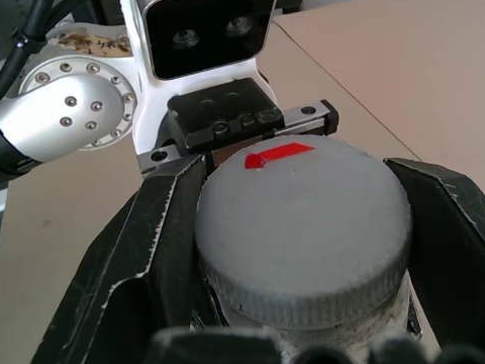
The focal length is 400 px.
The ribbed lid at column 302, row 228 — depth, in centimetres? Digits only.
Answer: 8.0
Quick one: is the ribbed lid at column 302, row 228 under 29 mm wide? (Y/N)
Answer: N
